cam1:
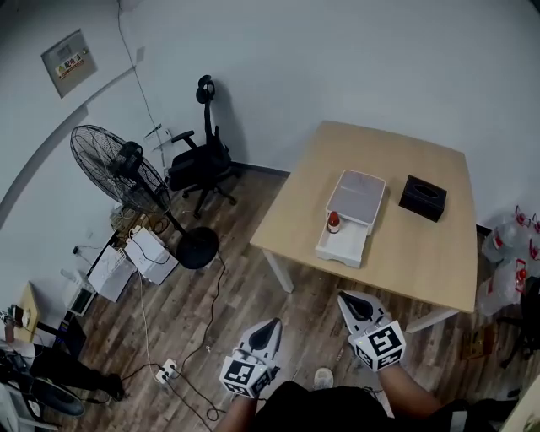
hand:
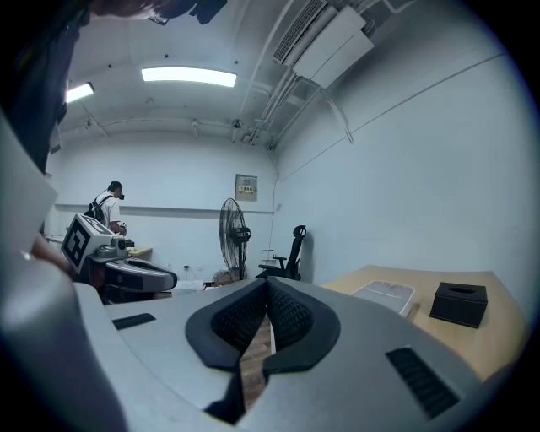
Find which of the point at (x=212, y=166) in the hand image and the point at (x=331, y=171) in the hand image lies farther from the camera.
The point at (x=212, y=166) in the hand image is more distant.
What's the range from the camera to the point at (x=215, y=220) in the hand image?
Roughly 2.22 m.
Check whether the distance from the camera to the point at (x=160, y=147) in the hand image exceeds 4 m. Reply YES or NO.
NO.
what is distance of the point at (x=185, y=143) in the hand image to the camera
Its depth is about 2.10 m.
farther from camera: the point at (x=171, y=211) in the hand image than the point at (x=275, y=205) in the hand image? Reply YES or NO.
NO.
